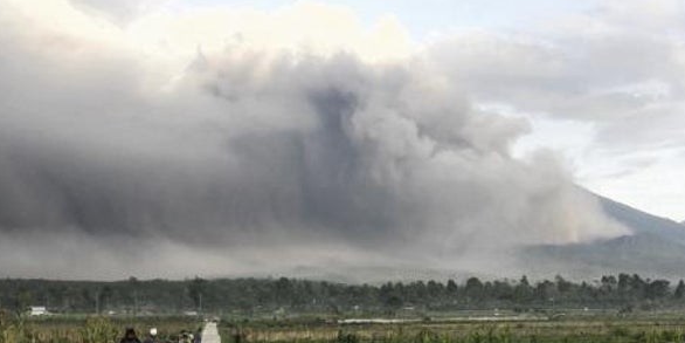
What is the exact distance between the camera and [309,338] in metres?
69.3

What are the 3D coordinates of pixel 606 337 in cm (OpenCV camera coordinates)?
(1739, 1100, 6928)

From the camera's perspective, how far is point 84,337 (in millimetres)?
39729

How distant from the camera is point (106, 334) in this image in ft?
138

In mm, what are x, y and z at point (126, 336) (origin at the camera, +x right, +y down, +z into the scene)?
(-5168, 3963, 23987)

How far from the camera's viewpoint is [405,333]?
264 feet

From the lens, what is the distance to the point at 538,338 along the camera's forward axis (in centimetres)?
6728

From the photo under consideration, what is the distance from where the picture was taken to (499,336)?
71536 mm

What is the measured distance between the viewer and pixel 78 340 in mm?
38352

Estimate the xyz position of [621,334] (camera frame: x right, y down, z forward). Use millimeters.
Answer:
(19782, 11578, 74602)

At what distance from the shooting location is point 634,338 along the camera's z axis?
215 feet

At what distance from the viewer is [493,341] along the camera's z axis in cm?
5367
